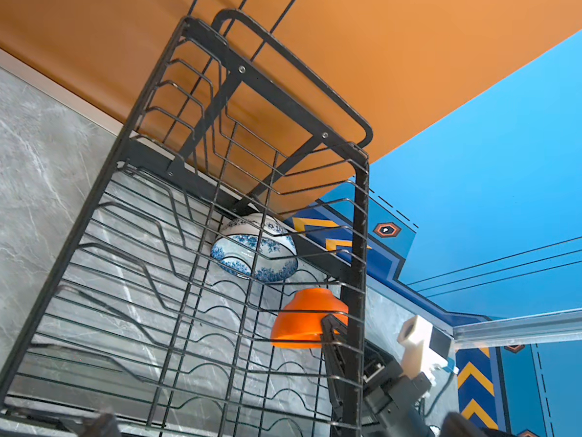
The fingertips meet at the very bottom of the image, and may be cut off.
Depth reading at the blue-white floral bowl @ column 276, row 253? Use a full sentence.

Along the camera's viewing axis, the blue-white floral bowl @ column 276, row 253 is 45.1 cm out.

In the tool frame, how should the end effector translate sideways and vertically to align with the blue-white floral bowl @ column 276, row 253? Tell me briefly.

It's 0.4 cm to the left and 12.4 cm down.

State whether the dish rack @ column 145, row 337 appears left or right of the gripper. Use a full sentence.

Relative to my fingers, the dish rack @ column 145, row 337 is on my left.

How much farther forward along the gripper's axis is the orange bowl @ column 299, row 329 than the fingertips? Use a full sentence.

Looking down the gripper's axis, the fingertips are behind the orange bowl @ column 299, row 329 by 22.5 cm.

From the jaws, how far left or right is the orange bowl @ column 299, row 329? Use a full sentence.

The left-right offset of the orange bowl @ column 299, row 329 with respect to the end effector is 2.2 cm to the right.

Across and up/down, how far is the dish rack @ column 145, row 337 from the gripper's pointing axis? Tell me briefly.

It's 16.1 cm to the left and 18.4 cm down.

